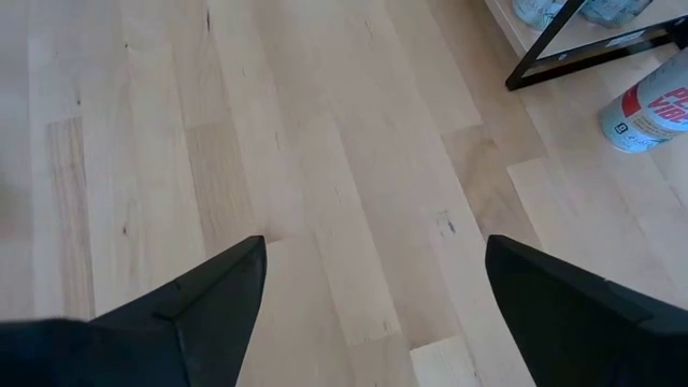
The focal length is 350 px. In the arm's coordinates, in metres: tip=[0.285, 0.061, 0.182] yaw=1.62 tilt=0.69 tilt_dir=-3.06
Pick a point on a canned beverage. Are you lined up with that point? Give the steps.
Canned beverage: pixel (643, 118)
Spot straight below the gripper: (363, 291)
Gap right in the picture ~ 0.241 m
Gap up in the picture ~ 0.139 m
Picture right, in the arm's axes = (cos(yaw), sin(yaw)) = (cos(1.62), sin(1.62)) = (-0.049, 0.999)
Picture up, in the arm's axes = (-sin(yaw), cos(yaw)) = (-0.999, -0.049)
Move = gap right * picture right + gap up * picture up = 0.241 * (-0.049, 0.999) + 0.139 * (-0.999, -0.049) = (-0.151, 0.234) m
Target = tip + move = (0.285, 0.061) + (-0.151, 0.234) = (0.134, 0.295) m
Length of the move = sqrt((-0.151)**2 + 0.234**2) = 0.278 m
Lined up (within 0.02 m)? 0.278 >= 0.02, so no
